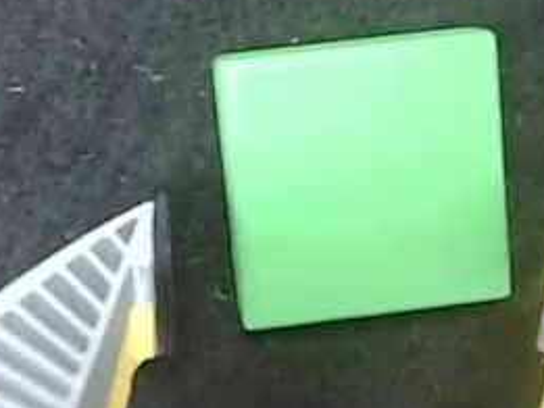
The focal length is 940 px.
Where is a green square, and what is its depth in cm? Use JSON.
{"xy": [357, 169], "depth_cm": 12.6}
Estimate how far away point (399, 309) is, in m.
0.129
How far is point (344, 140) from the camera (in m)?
0.126
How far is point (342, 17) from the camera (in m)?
0.135
